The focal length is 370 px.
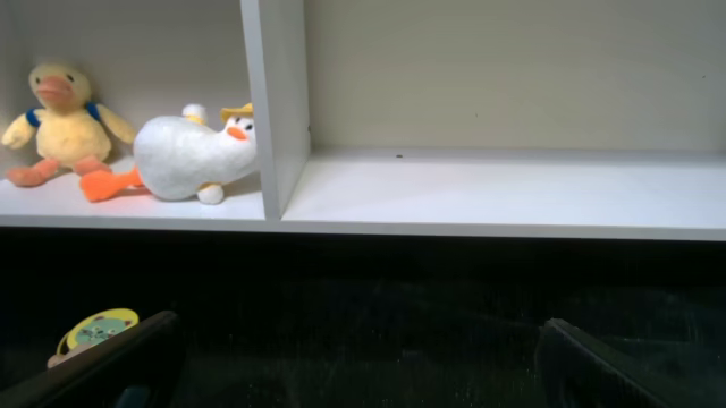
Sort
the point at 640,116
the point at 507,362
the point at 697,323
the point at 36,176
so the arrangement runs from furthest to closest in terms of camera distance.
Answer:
the point at 640,116, the point at 36,176, the point at 697,323, the point at 507,362

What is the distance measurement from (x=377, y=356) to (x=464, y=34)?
1.140 feet

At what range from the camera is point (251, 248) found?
0.437m

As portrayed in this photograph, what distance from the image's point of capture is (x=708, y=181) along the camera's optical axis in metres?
0.385

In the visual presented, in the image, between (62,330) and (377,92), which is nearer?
(62,330)

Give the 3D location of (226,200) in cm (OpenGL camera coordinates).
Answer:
(-12.3, 0.7, -33.8)

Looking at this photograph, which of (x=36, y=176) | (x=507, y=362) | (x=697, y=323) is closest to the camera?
(x=507, y=362)

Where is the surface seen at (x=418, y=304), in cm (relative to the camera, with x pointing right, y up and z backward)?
(5.4, -9.2, -35.4)

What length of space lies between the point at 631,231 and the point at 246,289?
35.4 cm

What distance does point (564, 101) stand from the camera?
445 millimetres

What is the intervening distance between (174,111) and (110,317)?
0.235 m

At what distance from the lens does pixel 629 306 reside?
0.343 m

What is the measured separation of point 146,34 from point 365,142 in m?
0.268

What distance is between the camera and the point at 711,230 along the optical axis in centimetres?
30.7

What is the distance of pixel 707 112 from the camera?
44.9cm

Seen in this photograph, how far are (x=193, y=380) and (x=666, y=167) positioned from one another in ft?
1.744

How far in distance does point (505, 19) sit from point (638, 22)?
14.6cm

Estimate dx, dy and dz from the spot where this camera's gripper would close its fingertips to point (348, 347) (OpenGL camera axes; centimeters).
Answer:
(-1.1, -8.6, -21.0)

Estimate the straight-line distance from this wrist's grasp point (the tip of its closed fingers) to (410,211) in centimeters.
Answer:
23.6

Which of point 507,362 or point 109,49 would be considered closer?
point 507,362

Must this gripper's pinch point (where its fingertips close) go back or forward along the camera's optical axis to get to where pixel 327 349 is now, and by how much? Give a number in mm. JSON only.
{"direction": "forward", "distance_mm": 209}

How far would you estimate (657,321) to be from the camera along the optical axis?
0.327 metres

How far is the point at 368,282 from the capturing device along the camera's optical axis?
1.253 feet

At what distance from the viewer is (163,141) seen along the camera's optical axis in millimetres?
314

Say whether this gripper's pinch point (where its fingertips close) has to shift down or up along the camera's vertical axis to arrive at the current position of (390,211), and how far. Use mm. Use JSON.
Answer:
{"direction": "up", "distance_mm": 27}

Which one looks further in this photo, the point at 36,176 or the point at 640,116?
the point at 640,116

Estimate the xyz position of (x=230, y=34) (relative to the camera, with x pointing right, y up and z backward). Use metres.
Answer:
(-0.139, 0.185, -0.394)
